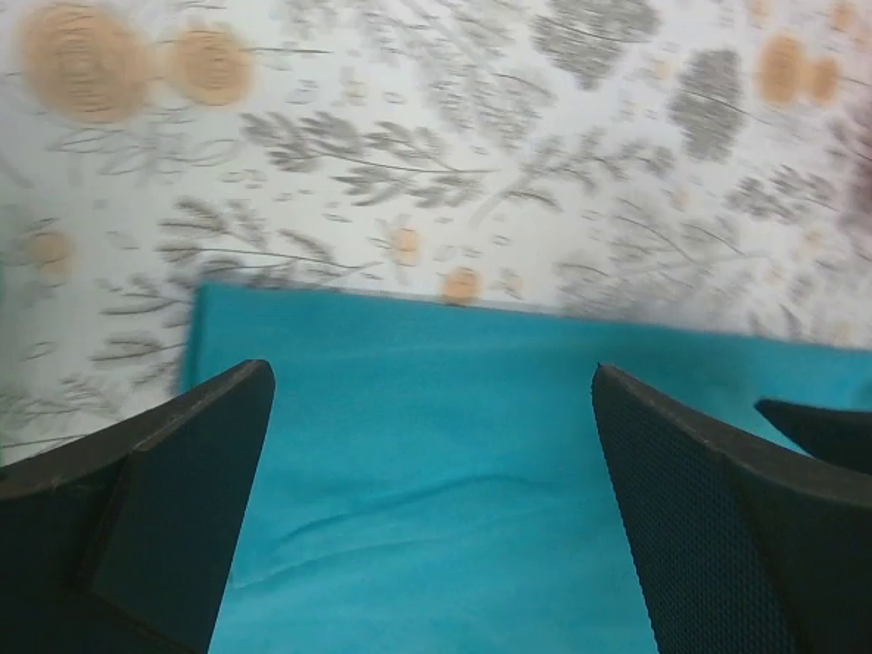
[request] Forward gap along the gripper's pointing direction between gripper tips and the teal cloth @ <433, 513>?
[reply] approx. 1.2 inches
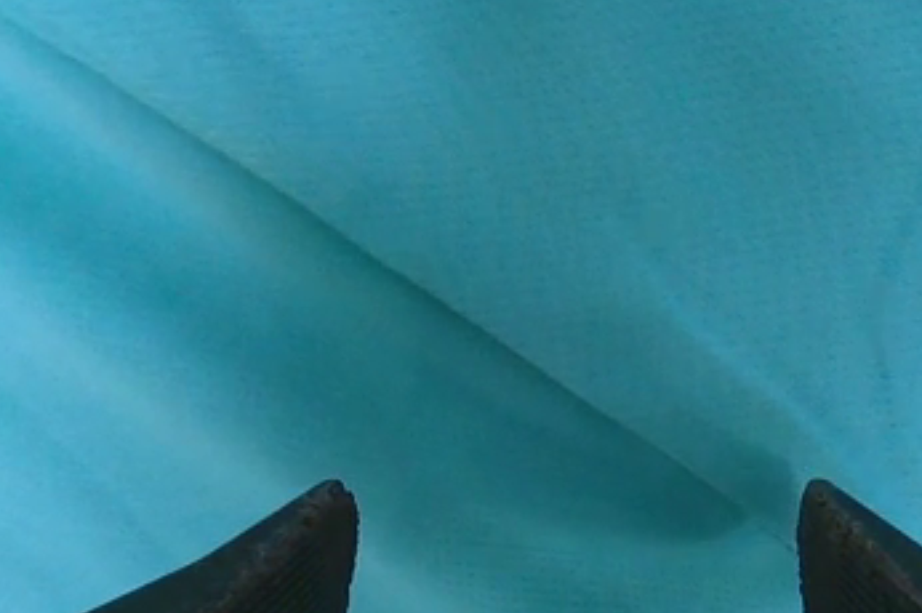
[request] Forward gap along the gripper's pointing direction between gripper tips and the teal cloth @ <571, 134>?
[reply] approx. 1.5 inches
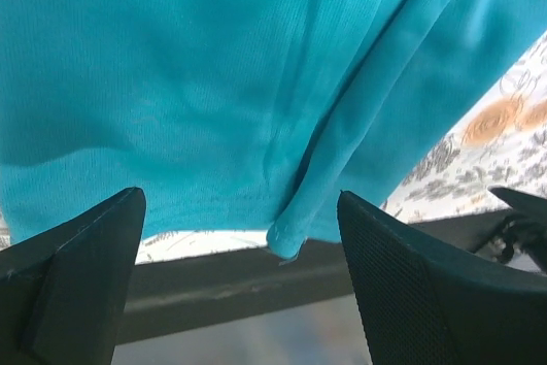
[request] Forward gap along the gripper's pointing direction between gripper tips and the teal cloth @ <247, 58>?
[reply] approx. 1.6 inches
